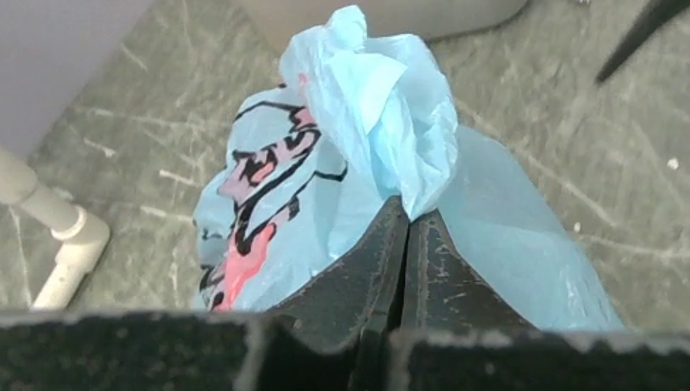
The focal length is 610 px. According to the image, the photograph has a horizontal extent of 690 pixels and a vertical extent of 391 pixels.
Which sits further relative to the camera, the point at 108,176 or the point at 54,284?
the point at 108,176

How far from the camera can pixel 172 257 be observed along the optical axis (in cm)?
60.9

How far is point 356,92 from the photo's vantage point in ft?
0.51

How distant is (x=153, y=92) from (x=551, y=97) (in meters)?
0.43

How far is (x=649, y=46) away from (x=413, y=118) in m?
0.52

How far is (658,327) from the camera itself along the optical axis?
0.46 metres

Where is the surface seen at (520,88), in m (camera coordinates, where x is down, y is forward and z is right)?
(-0.106, 0.584, 0.175)

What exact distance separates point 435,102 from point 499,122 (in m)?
0.44

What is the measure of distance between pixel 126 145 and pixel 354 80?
57.7cm

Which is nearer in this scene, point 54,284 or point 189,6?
point 54,284

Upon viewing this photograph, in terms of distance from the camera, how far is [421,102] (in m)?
0.15

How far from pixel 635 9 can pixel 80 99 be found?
2.042 feet

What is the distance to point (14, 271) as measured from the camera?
65.1 centimetres

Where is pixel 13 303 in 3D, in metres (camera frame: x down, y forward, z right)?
(0.099, 0.635, -0.305)

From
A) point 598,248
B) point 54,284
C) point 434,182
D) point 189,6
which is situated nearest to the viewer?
point 434,182

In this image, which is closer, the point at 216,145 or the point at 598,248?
the point at 598,248

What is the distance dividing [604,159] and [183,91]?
45.4 cm

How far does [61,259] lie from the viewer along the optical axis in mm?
603

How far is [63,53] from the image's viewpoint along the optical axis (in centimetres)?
71.1

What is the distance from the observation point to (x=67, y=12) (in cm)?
69.7

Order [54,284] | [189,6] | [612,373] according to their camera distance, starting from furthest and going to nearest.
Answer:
[189,6] → [54,284] → [612,373]

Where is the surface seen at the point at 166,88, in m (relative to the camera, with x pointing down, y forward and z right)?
(-0.121, 0.710, -0.195)

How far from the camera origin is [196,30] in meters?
0.74
